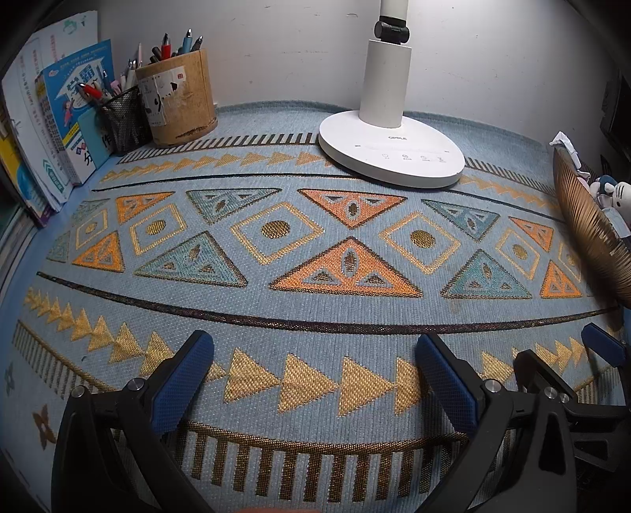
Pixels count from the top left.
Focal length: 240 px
Distance from pixel [359, 116] to pixel [252, 248]? Measure in centimetres.
Answer: Approximately 21.0 centimeters
What depth would a depth sensor at the camera report for pixel [264, 150]? Measure in centimetres.
Answer: Approximately 22.2 centimeters
Is pixel [322, 186] or is pixel [359, 116] the farther one from the camera?
Answer: Pixel [359, 116]
Judging from the image, how far is pixel [135, 151] from pixel [322, 186]? Measure in centimetres.
Answer: Approximately 29.9 centimeters
does pixel [135, 151] sit closer to the lens than pixel [488, 190] does
Answer: No
Check the photo: how much farther is pixel [252, 248] than pixel [280, 408]? Measure in centimetres.
Answer: Approximately 5.4 centimeters
Between pixel [264, 150] and pixel [280, 408], what's the distance? Measure in centimetres.
Answer: Approximately 22.2 centimeters
